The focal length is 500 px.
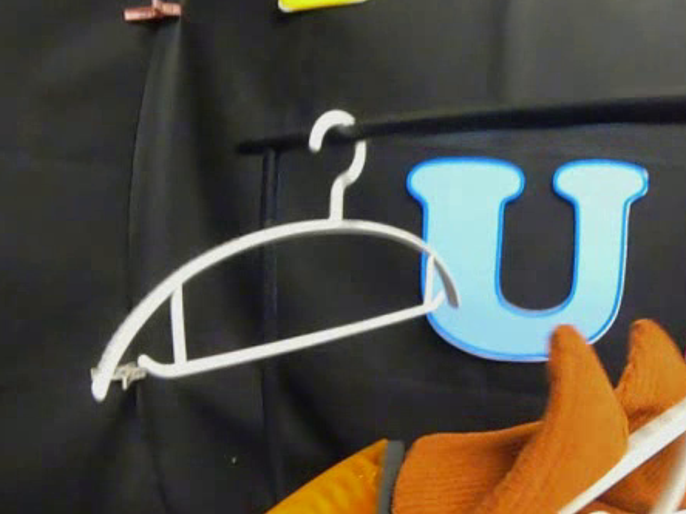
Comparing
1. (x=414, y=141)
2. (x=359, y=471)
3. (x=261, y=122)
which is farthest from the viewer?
(x=261, y=122)

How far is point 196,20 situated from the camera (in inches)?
32.67

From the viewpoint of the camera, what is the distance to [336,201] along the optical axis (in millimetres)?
395

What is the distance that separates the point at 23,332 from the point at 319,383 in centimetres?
49.3

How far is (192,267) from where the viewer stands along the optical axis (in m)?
0.29

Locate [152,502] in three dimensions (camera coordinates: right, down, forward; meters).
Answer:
(-0.415, 0.583, 0.860)

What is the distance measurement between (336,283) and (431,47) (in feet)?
1.42

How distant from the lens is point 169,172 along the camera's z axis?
847mm

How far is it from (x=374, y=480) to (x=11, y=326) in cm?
76.5

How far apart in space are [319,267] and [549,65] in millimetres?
483

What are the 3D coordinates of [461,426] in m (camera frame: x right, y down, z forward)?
(0.163, 0.285, 0.666)

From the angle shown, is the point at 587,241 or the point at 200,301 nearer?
the point at 587,241

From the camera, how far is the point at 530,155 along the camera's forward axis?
62.3 cm

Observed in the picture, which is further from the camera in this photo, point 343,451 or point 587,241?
point 343,451

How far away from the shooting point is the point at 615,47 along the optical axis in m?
0.56

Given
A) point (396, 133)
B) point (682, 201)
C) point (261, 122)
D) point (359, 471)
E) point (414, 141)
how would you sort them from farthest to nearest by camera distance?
point (261, 122) → point (414, 141) → point (682, 201) → point (396, 133) → point (359, 471)

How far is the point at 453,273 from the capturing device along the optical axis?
26.39 inches

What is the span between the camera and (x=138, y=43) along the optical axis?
81.5 cm

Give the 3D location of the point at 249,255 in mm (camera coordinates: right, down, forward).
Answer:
(-153, -1, 796)

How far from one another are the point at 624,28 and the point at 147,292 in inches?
36.60

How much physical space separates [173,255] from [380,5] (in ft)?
1.97

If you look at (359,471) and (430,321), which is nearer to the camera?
(359,471)

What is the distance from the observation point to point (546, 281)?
630 mm
